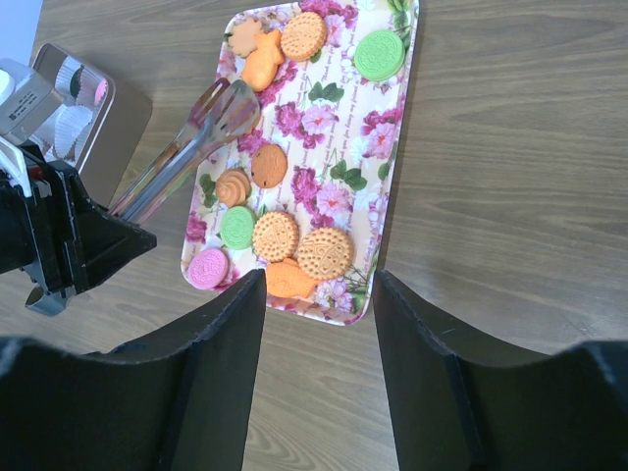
Q: Trimming the image upward from its lower edge, which of the green cookie at [380, 53] or the pink cookie at [208, 269] is the last to be trimmed off?
A: the green cookie
Q: Would moving the gripper leftward in the image take it from the pink cookie at [208, 269] toward the green cookie at [380, 53]?
A: no
Q: If this photo were flipped top-to-bottom, would the green cookie at [380, 53] be to the right or left of the pink cookie at [208, 269]?
A: right
